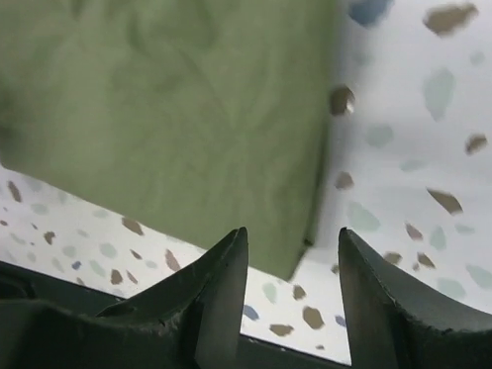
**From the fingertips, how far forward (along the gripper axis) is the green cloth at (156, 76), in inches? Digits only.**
3.8

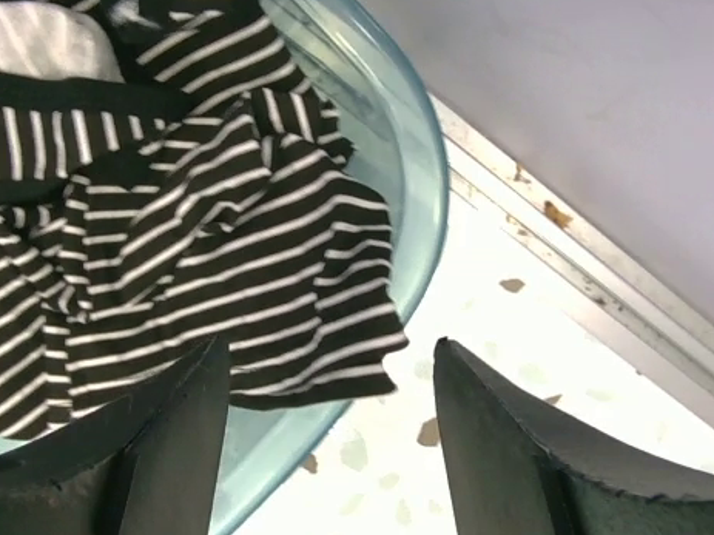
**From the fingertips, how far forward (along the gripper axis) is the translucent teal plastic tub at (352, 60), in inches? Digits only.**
4.1

